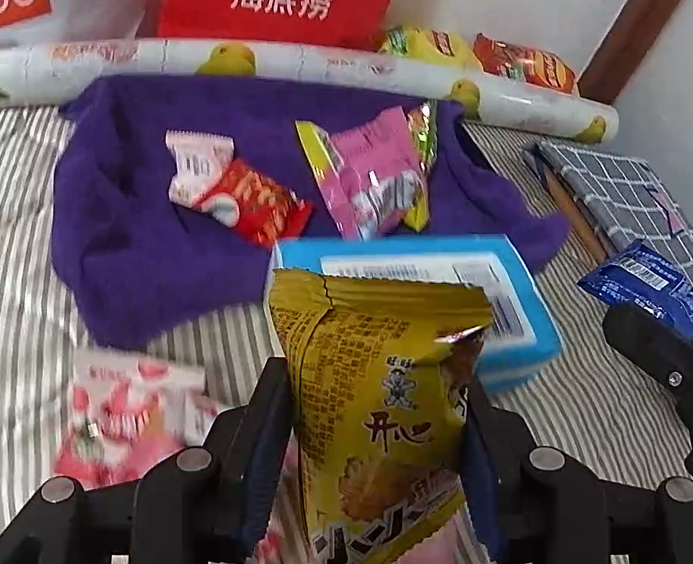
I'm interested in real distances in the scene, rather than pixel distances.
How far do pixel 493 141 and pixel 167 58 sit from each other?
360mm

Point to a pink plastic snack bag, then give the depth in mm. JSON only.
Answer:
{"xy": [376, 181], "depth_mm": 300}

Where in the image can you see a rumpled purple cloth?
[125,242]

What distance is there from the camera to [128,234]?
10.43 inches

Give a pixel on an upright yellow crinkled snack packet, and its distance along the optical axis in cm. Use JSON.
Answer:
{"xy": [380, 408], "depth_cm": 9.0}

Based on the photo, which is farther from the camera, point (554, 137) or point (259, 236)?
point (554, 137)

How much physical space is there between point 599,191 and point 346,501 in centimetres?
44.1

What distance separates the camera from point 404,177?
306mm

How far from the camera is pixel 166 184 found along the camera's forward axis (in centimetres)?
30.2

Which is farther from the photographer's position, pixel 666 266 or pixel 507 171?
pixel 507 171

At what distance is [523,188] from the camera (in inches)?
17.92

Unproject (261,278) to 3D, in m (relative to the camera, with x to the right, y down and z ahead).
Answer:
(-0.047, -0.002, 0.259)

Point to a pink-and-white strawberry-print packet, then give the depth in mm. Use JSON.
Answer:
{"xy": [125, 401], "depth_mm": 203}

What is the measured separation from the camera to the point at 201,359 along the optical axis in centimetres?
24.7

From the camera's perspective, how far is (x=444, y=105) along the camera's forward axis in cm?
43.1

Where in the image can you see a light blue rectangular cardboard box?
(498, 288)

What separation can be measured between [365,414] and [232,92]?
35.0 centimetres

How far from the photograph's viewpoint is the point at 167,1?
34.4 centimetres

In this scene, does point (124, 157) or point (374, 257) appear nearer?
point (374, 257)

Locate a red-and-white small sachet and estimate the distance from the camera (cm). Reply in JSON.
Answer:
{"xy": [239, 195], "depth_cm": 28.6}

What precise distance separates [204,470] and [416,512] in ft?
0.173

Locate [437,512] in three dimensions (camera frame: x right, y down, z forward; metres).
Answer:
(0.022, 0.057, 0.104)

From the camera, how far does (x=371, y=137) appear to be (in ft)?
1.008
